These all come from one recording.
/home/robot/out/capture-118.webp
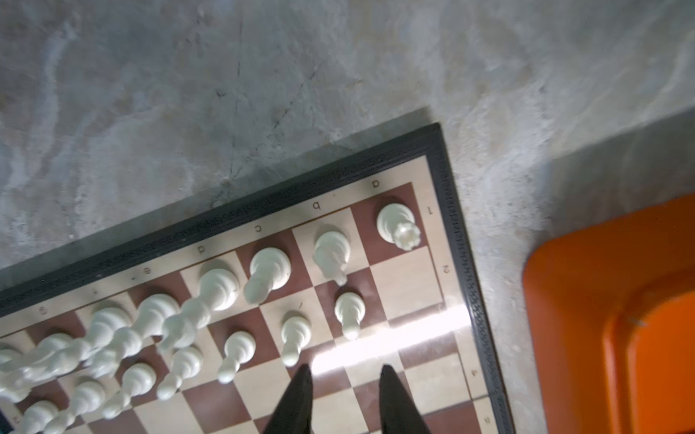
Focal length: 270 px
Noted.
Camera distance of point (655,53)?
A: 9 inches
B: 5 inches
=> B
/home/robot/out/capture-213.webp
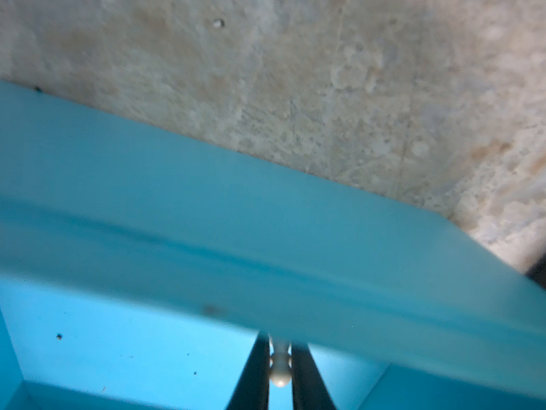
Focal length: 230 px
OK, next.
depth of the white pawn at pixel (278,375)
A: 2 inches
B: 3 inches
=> B
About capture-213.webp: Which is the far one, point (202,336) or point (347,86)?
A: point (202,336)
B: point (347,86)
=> A
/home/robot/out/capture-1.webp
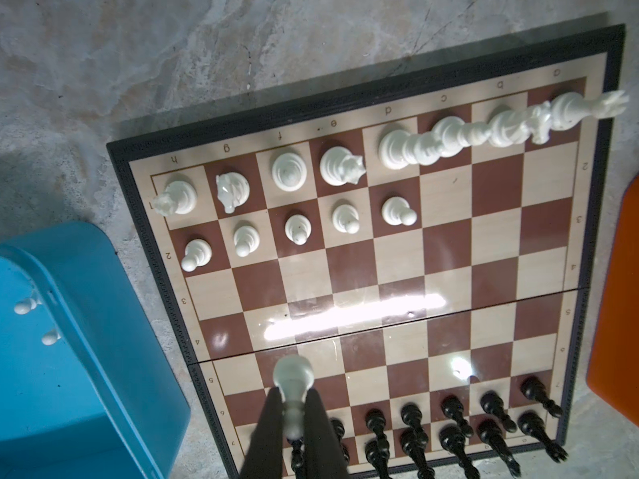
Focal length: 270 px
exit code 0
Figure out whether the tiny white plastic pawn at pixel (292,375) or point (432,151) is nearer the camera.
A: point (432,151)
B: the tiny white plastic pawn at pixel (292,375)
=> B
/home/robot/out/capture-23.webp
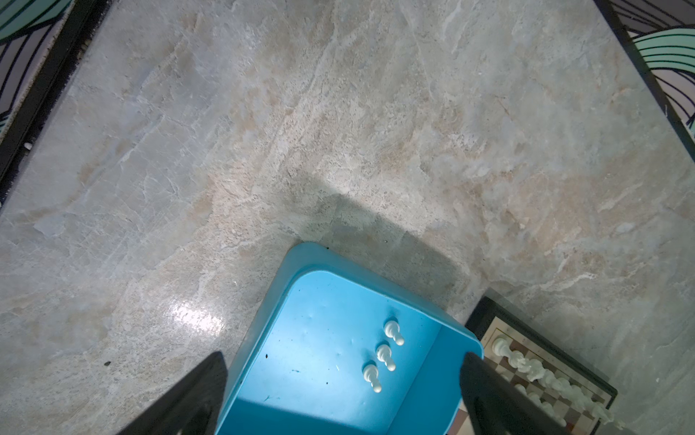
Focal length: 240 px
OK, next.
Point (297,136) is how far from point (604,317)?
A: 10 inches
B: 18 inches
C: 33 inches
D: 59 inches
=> B
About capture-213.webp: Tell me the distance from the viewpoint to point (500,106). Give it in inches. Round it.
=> 3 inches
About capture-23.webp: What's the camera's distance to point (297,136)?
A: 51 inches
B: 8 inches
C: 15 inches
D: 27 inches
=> B
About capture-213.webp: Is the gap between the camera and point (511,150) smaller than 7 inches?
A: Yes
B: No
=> A
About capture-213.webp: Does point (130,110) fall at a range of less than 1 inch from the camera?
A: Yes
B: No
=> B
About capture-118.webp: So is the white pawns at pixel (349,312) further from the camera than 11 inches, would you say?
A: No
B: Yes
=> A
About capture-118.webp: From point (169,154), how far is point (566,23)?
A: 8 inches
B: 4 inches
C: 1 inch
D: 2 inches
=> A
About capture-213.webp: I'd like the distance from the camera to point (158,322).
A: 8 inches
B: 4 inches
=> B
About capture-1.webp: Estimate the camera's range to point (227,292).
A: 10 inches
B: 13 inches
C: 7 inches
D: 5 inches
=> C
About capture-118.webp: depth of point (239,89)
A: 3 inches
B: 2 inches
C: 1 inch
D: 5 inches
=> D
